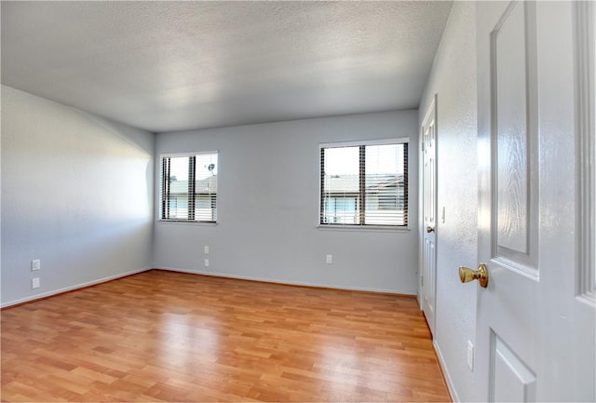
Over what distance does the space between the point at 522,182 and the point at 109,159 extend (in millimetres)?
4948

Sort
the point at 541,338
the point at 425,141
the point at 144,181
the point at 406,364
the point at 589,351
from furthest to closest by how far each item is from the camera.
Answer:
1. the point at 144,181
2. the point at 425,141
3. the point at 406,364
4. the point at 541,338
5. the point at 589,351

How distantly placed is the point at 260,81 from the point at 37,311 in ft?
11.3

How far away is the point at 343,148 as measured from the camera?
3.98 m

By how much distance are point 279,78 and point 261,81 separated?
0.67ft

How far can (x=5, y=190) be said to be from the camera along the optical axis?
3.09 m

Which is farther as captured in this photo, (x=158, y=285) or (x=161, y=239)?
(x=161, y=239)

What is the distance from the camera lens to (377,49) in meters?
2.26

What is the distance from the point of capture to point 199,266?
470 centimetres

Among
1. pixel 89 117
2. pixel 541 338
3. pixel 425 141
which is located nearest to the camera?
pixel 541 338

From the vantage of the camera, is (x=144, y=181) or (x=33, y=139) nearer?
(x=33, y=139)

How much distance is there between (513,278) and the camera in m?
0.62

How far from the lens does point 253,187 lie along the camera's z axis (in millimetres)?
4402

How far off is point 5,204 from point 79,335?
6.03ft

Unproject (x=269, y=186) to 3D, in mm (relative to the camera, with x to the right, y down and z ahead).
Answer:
(-436, -229, 4301)

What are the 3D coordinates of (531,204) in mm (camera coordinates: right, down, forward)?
(469, 6, 563)

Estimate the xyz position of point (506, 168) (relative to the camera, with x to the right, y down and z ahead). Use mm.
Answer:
(496, -78, 667)

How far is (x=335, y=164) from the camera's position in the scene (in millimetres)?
4016

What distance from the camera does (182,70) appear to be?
2.61 meters

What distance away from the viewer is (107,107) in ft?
12.1

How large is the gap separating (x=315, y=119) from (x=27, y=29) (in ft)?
9.86

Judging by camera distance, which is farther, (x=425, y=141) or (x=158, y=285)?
(x=158, y=285)

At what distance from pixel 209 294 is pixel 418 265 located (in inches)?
107
